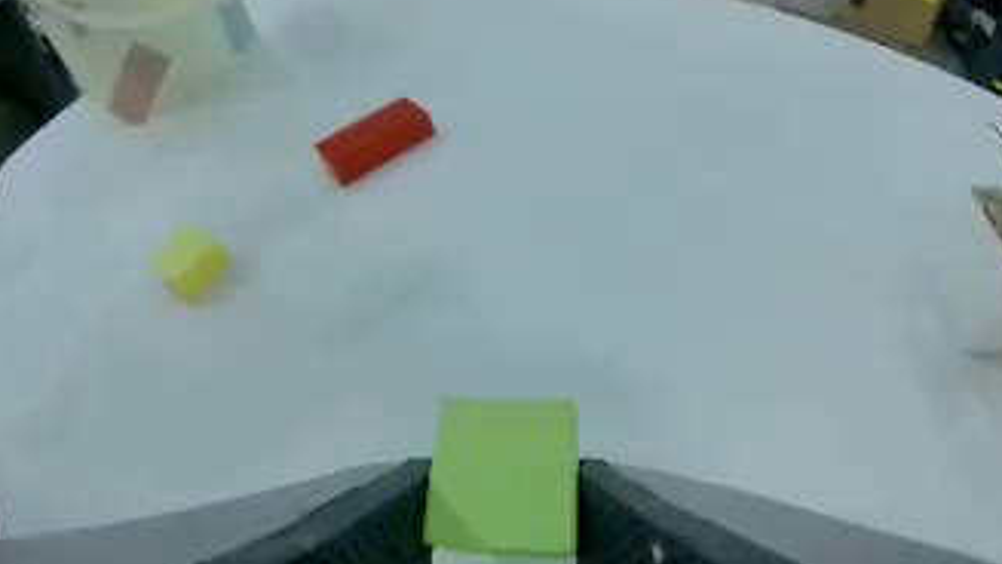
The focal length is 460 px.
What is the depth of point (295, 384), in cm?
16.6
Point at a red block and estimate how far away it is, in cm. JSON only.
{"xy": [396, 127], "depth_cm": 24.6}
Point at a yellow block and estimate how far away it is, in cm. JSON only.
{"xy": [191, 259], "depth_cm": 19.9}
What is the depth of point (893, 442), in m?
0.122
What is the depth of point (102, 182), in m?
0.288
